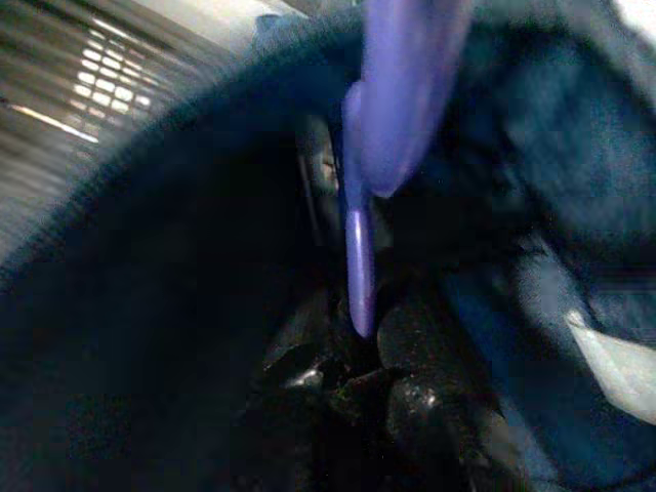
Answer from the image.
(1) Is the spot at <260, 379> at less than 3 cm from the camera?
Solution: no
